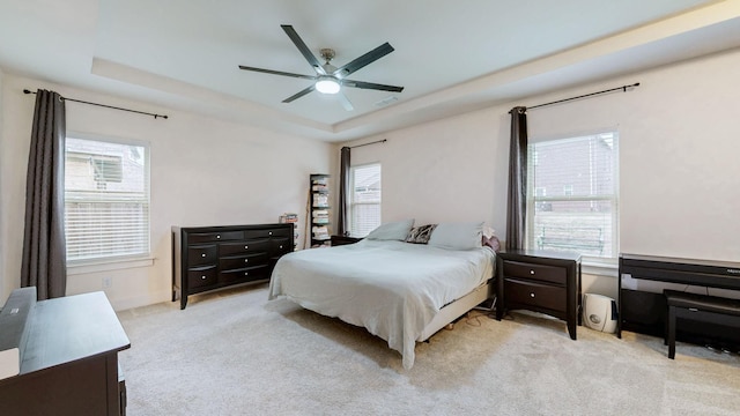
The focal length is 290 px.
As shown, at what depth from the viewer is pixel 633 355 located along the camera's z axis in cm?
233

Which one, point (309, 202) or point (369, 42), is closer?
point (369, 42)

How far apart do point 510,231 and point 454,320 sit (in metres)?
1.31

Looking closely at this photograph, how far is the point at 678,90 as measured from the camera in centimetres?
268

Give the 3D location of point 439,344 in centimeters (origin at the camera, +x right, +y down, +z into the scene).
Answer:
(60, 117, 252)

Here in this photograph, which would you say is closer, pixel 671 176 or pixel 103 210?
pixel 671 176

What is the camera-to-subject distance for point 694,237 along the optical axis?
8.57 ft

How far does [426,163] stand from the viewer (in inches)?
178

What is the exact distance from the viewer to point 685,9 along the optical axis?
7.06 ft

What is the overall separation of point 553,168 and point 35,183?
5395 mm

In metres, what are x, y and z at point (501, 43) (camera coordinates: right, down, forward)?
(1.16, -1.45, 2.59)

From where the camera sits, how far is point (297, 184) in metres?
5.25

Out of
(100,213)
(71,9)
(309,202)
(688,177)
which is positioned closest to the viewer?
(71,9)

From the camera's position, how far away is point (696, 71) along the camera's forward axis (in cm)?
260

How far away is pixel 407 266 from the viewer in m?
2.67

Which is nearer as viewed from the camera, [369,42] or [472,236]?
[369,42]

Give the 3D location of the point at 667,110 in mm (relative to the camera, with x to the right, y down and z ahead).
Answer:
(2758, -905, 2719)

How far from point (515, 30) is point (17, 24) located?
12.2ft

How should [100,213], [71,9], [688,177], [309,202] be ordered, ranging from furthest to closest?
[309,202] → [100,213] → [688,177] → [71,9]

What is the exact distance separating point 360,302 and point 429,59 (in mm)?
2367

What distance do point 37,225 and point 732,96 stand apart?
633 centimetres

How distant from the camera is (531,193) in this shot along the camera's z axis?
11.6ft

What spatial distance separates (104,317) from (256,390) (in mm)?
1057
